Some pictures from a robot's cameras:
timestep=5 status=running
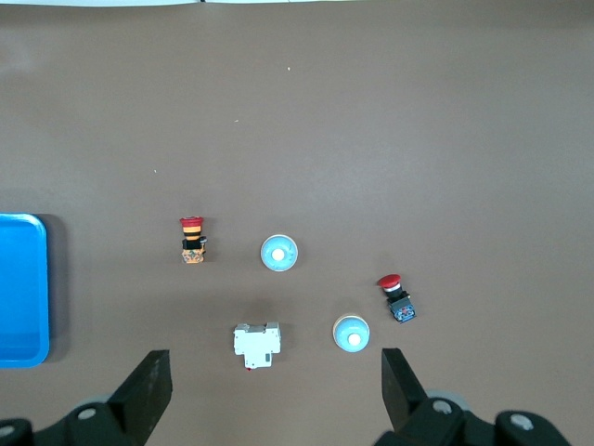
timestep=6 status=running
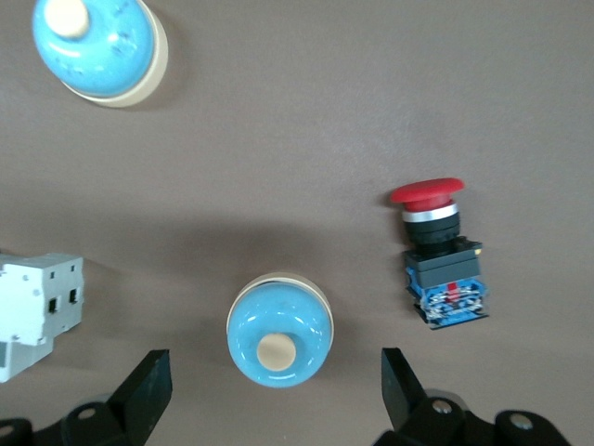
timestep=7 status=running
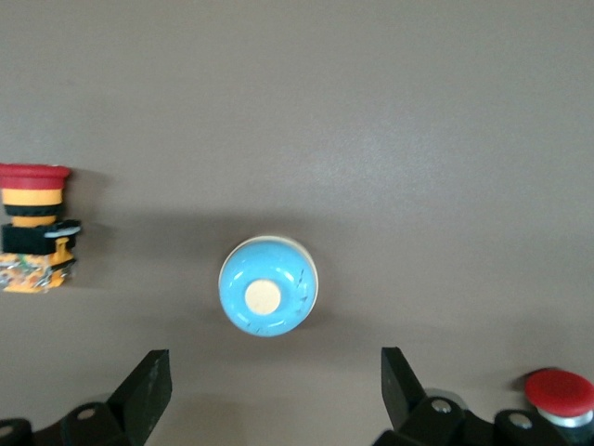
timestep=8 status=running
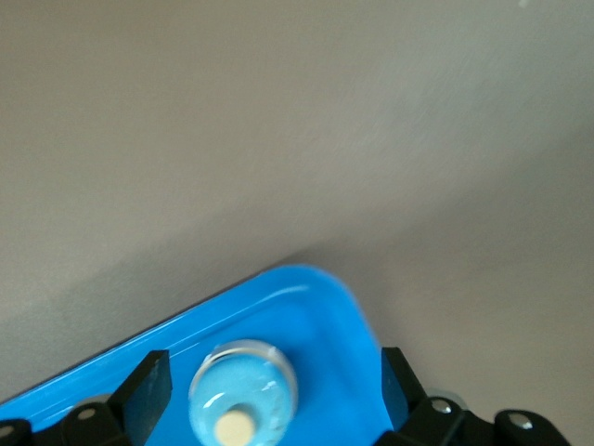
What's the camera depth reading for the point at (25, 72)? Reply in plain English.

Looking through the camera, the point at (25, 72) is about 22.0 cm away.

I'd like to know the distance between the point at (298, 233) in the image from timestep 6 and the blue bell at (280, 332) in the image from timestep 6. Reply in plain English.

The straight-line distance between the point at (298, 233) in the image from timestep 6 and the blue bell at (280, 332) in the image from timestep 6 is 6.0 cm.

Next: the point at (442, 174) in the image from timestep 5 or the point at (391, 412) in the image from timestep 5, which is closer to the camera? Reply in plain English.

Out of the point at (442, 174) in the image from timestep 5 and the point at (391, 412) in the image from timestep 5, closest to the camera is the point at (391, 412) in the image from timestep 5.

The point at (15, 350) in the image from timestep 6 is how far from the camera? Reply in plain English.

From the lens, the point at (15, 350) in the image from timestep 6 is about 19.4 cm away.

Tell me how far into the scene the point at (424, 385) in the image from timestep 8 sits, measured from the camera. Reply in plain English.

Along the camera's viewing axis, the point at (424, 385) in the image from timestep 8 is 23.5 cm out.

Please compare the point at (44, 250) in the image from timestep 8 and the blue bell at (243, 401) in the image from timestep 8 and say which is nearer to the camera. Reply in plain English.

Checking the point at (44, 250) in the image from timestep 8 against the blue bell at (243, 401) in the image from timestep 8, the one with less depth is the blue bell at (243, 401) in the image from timestep 8.

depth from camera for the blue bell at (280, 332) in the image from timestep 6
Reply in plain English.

The camera sees the blue bell at (280, 332) in the image from timestep 6 at a depth of 18.5 cm.

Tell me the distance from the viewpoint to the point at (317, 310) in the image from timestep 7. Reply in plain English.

Looking through the camera, the point at (317, 310) in the image from timestep 7 is about 24.3 cm away.

